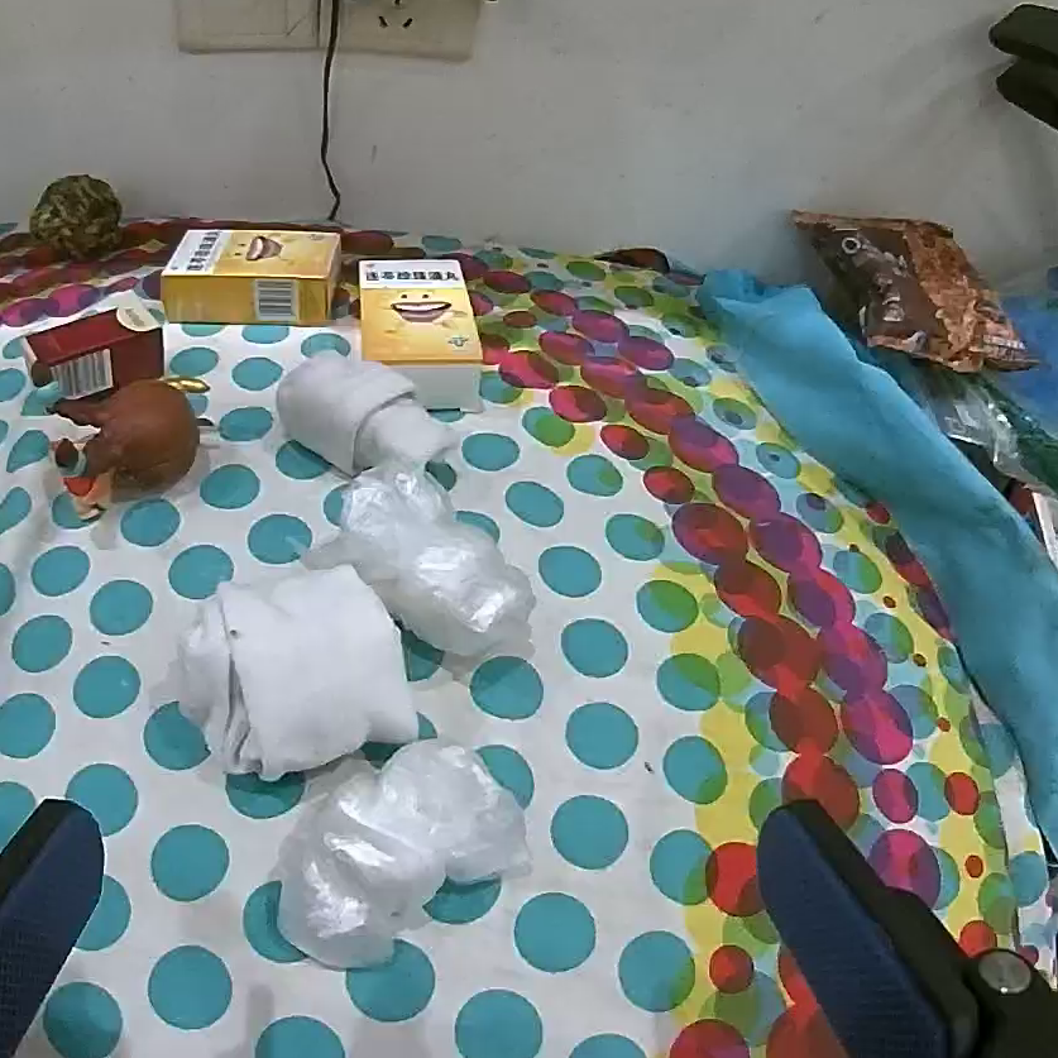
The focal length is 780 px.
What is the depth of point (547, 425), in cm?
33.8
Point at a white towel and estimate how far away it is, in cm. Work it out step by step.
Location: (295, 668)
Endpoints: (180, 696), (403, 650)
Size in pixels = sqrt((403 - 180)^2 + (696 - 650)^2) = 228 px
Actual size ≈ 6.5 cm
Distance = focal length * actual size / size in pixels = 780 * 6.5 / 228 = 22.2 cm
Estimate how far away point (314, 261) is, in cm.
36.1
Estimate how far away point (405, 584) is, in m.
0.244
